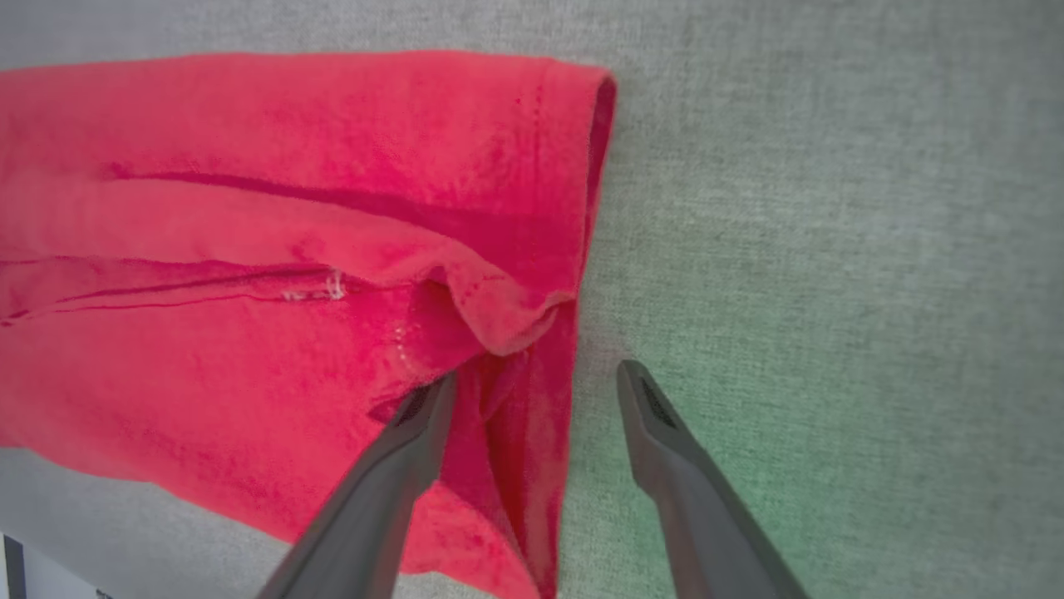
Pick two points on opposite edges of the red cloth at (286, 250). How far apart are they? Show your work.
True size ≈ 15.5 cm
Opposite edges: (254, 525), (310, 54)
Size in pixels = √((310 - 254)² + (525 - 54)²) = 474 px
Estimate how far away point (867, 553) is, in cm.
9.8
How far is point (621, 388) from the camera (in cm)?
10.1
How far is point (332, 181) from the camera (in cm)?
12.1
